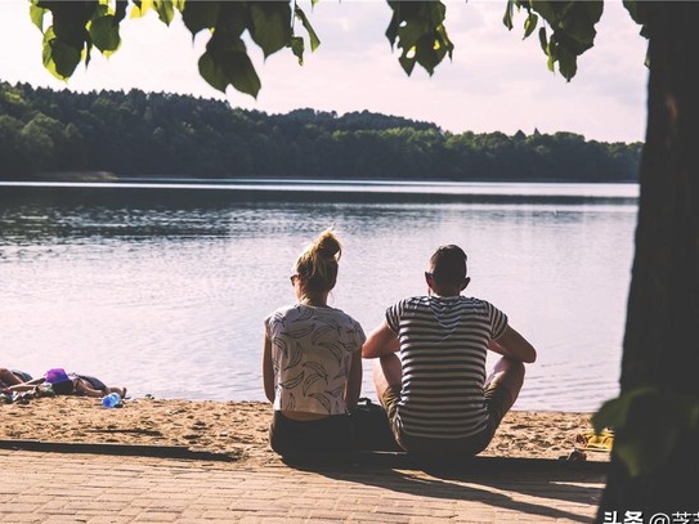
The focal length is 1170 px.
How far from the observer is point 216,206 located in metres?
66.9

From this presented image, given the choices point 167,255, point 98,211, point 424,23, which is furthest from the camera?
point 98,211

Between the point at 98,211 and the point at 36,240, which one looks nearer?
the point at 36,240

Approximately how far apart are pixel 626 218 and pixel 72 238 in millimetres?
31108

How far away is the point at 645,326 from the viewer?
2440mm

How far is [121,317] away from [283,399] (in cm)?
1451

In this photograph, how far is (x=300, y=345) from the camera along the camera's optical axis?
5.51m

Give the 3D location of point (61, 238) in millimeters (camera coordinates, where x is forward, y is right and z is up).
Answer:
(38704, -9490, 763)

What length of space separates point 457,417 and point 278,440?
3.13ft

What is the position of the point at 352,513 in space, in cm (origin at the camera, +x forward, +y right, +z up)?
(456, 1, -98)

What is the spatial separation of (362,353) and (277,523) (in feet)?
4.70

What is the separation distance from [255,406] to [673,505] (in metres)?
7.75

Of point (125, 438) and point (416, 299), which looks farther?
point (125, 438)

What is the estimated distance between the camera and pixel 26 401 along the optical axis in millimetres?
9538

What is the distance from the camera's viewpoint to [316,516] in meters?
4.47

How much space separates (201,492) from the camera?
16.3 feet

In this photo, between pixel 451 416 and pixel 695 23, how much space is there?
3120 mm

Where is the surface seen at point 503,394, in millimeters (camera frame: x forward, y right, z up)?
(5479, 722, -620)

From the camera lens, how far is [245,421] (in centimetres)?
858

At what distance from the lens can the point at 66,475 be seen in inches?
208

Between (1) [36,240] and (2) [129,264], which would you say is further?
(1) [36,240]

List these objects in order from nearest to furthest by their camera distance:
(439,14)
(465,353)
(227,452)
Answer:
(439,14) < (465,353) < (227,452)

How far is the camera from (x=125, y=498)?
4789 mm
